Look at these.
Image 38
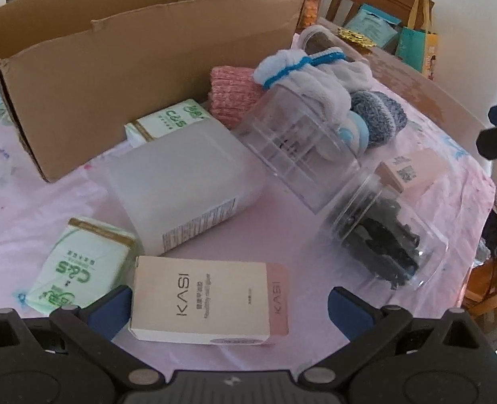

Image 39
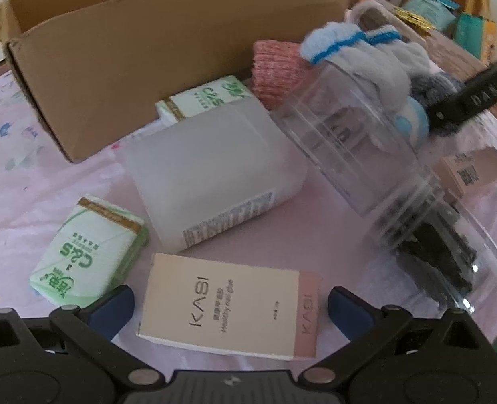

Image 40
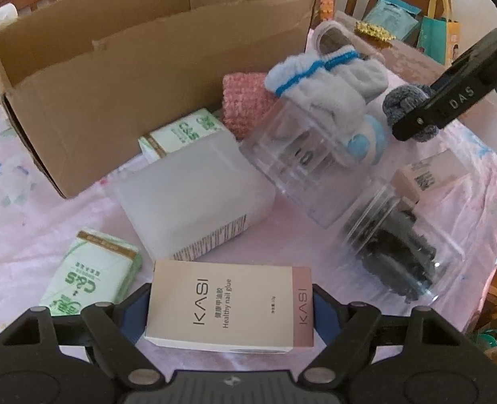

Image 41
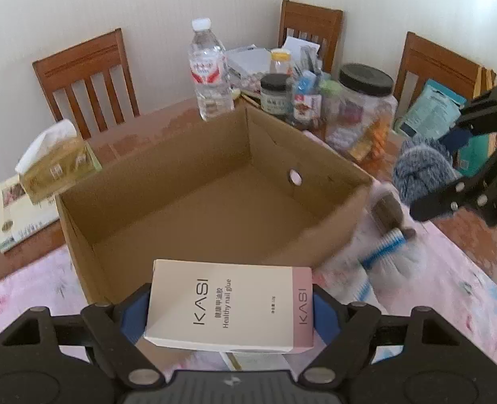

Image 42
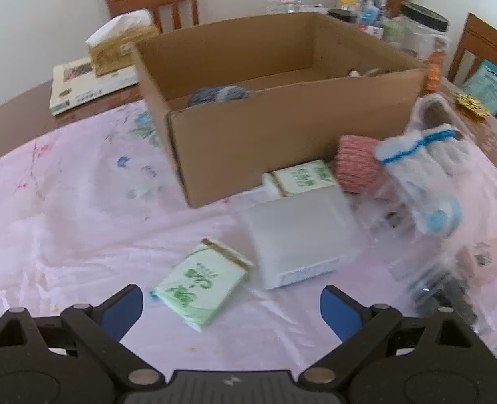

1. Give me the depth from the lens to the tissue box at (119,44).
I'd say 430 mm.
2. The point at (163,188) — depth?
Somewhere near 297 mm.
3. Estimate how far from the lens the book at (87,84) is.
440 mm from the camera.
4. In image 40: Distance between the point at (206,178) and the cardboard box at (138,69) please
Best guess: 89 mm.
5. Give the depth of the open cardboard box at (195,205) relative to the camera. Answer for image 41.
Around 423 mm.
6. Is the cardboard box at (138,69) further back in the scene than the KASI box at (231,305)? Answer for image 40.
yes
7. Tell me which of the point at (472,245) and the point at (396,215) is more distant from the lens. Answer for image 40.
The point at (472,245) sits farther back.
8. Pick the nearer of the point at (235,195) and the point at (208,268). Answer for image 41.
That would be the point at (208,268).
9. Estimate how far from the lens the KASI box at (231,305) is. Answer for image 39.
I'd estimate 122 mm.
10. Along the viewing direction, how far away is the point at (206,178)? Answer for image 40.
About 171 mm.
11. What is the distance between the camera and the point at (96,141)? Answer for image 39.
Close to 187 mm.
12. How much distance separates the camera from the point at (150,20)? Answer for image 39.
The point at (150,20) sits about 142 mm away.
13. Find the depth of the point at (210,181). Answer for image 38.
Around 165 mm.
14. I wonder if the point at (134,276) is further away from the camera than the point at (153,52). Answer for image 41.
no
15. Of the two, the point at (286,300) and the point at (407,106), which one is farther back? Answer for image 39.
The point at (407,106) is the farther one.
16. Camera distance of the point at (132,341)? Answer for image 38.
That's 140 mm.
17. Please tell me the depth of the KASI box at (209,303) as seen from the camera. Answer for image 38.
Close to 137 mm.
